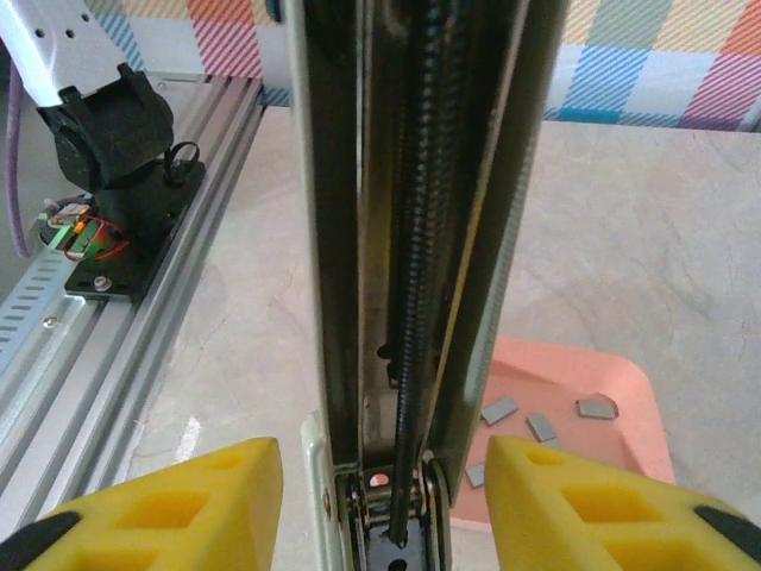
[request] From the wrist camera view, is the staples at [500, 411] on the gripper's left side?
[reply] No.
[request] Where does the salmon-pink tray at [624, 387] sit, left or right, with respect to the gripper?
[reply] right
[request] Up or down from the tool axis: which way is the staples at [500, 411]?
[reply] down
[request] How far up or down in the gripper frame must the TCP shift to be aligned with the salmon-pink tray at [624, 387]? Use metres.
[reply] 0.145 down
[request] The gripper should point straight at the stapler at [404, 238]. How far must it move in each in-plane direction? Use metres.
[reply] 0.003 right, 0.050 up
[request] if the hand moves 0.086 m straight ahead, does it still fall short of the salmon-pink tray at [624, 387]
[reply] Yes.
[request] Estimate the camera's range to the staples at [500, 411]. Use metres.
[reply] 0.351
